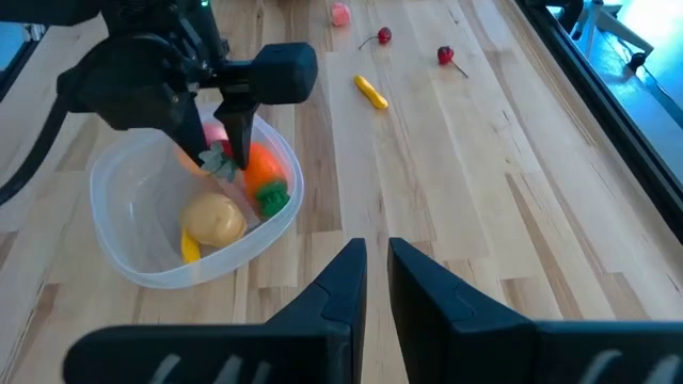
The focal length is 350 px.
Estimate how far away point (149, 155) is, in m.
0.365
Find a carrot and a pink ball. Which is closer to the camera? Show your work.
Carrot: at (264, 175), depth ≈ 32.3 cm
Pink ball: at (337, 16), depth ≈ 50.7 cm
Compare the depths: 32.3 < 50.7
Closer to the camera: carrot
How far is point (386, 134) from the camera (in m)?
0.400
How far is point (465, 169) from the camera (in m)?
0.375
